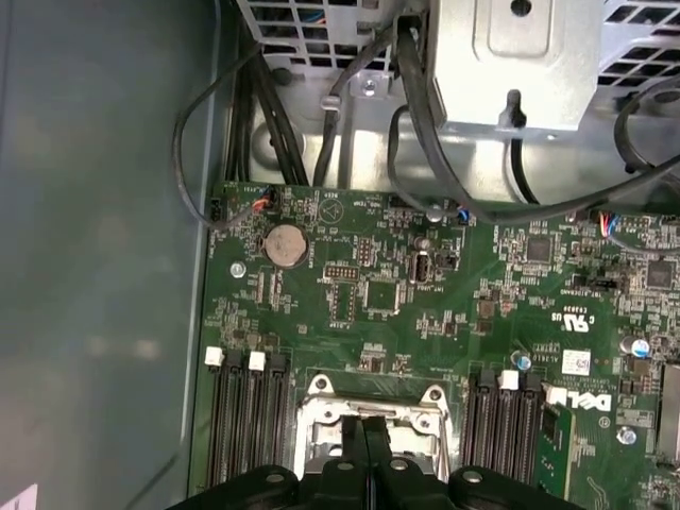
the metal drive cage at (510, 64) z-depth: 124 mm
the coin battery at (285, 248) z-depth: 204 mm
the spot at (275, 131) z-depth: 218 mm
